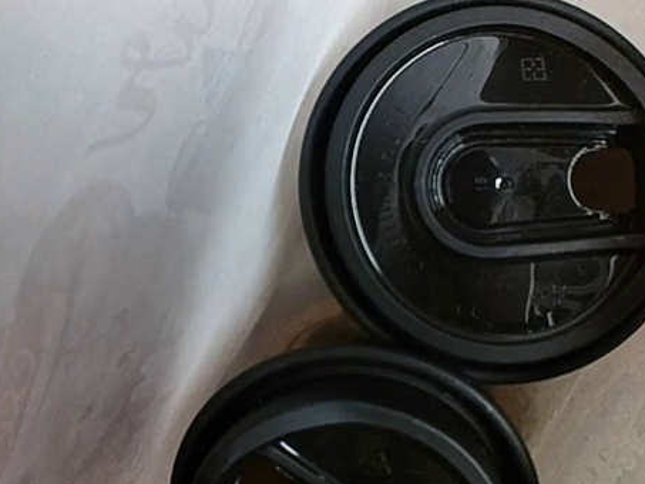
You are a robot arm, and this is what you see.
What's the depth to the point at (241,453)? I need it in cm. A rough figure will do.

8 cm.

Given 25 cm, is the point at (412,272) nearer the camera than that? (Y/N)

Y.

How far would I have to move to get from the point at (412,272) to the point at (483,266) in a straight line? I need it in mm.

17 mm.

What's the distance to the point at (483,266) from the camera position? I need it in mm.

112 mm.

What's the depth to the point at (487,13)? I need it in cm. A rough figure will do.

11 cm.

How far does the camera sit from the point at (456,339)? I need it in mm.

113 mm.

